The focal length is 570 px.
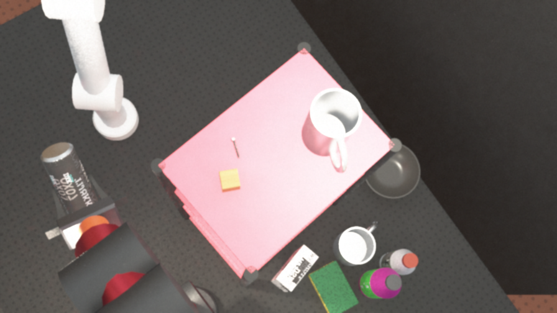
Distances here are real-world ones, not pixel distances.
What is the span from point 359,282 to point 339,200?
19.2 centimetres

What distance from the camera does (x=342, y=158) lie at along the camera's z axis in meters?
0.725

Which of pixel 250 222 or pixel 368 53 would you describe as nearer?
pixel 250 222

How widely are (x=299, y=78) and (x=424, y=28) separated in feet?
2.684

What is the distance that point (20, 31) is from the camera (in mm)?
1349

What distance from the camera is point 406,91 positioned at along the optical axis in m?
1.820

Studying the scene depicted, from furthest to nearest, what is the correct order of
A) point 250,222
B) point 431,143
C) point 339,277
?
point 431,143, point 339,277, point 250,222

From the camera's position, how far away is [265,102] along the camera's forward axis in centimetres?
82.1

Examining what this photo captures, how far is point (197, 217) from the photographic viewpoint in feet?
3.075

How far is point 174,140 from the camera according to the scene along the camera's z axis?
4.315 feet

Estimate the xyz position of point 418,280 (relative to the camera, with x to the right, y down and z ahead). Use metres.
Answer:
(0.316, 0.281, 1.281)

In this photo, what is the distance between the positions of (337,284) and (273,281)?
0.471 ft

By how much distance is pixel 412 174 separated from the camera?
1.318 m

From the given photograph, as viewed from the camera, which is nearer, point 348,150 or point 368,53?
point 348,150

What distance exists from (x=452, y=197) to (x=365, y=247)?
0.797 metres

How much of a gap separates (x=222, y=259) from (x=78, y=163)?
0.451 m

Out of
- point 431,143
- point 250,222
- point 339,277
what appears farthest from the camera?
point 431,143

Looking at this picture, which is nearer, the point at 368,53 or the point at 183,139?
the point at 183,139

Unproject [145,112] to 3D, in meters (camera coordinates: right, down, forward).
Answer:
(-0.313, -0.104, 1.326)

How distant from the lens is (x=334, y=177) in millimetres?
803

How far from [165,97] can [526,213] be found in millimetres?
1051

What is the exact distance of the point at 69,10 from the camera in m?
0.911

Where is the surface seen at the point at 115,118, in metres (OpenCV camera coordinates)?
(-0.351, -0.083, 1.223)
